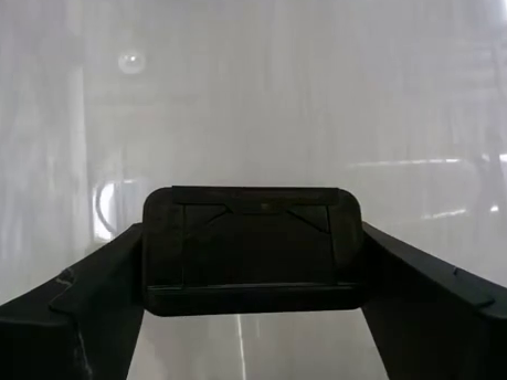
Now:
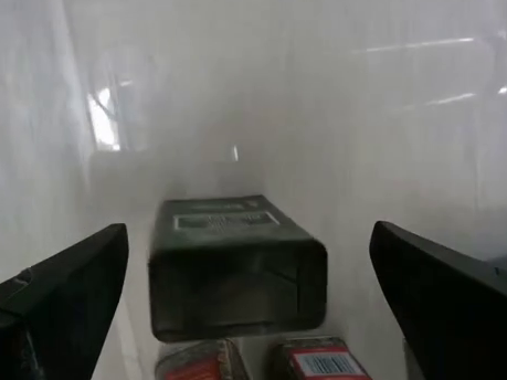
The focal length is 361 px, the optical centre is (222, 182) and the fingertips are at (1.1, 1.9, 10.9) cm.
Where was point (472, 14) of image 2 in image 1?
[459, 138]
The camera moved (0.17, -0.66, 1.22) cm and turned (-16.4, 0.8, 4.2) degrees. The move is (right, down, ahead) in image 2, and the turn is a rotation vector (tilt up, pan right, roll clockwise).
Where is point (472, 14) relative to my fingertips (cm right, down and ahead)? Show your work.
Same point in image 1: (459, 138)
Lens distortion: small
With the camera's turn undone = (459, 138) rotated by (16.4, -0.8, -4.2) degrees = (464, 8)
Parallax in x = 464 - 472 = -8 px, too small to triangulate
Depth: about 20.0 cm
Right of the camera: about 14.1 cm
Down from the camera: about -9.4 cm
From the fingertips = (right, down, depth) - fingertips = (14.1, -9.4, 20.0) - (1.1, 1.9, 10.9) = (13.0, -11.3, 9.1) cm
If I closed now, would that point be between the fingertips? no
